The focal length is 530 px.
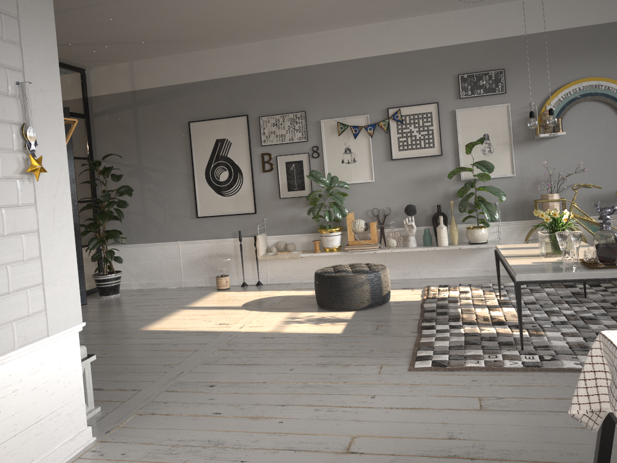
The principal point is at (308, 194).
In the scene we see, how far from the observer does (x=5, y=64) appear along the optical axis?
2297 mm

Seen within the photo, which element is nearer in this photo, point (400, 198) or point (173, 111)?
point (400, 198)

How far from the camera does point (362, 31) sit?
246 inches

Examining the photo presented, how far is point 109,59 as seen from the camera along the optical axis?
22.4 ft

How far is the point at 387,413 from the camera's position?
106 inches

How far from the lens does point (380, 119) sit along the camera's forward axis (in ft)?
20.5

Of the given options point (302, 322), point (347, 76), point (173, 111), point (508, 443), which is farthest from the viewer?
point (173, 111)

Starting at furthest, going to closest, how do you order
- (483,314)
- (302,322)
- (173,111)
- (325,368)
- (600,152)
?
1. (173,111)
2. (600,152)
3. (302,322)
4. (483,314)
5. (325,368)

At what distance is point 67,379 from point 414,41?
16.5ft

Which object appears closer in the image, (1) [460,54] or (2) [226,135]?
(1) [460,54]

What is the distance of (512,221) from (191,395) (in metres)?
4.13

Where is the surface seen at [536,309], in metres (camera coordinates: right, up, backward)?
(1.86, -0.93, -4.34)

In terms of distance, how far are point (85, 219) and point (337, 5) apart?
4217 mm

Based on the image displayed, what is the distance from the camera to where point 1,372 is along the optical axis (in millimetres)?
2182

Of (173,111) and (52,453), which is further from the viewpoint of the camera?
(173,111)

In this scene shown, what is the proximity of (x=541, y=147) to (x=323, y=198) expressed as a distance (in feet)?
8.21

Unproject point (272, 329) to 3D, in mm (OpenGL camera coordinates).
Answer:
(-307, -1131, -4487)

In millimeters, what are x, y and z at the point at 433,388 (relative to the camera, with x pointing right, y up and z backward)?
(694, -1074, -2961)

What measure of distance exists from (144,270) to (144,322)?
2053 mm

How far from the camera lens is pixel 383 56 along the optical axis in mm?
6207

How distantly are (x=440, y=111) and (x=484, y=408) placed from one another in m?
4.01

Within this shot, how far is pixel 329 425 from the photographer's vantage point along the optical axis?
2606 millimetres

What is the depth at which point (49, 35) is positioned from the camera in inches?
101
